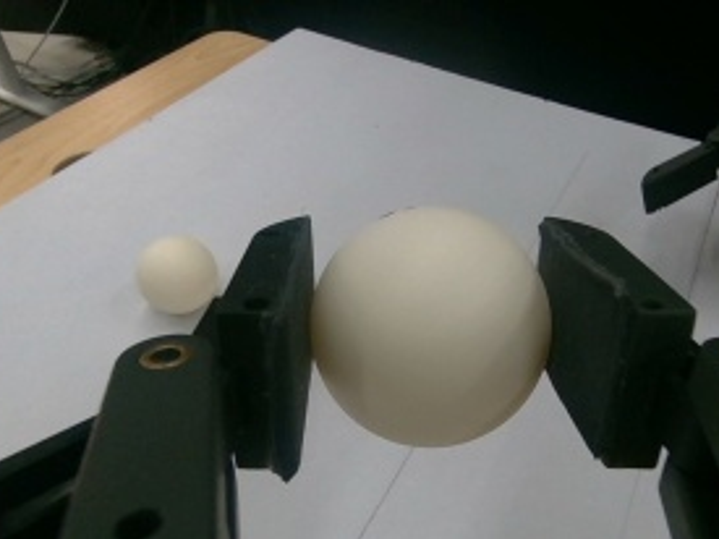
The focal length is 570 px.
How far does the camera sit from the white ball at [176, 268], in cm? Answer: 27.6 centimetres
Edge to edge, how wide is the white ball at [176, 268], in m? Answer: 0.037 metres
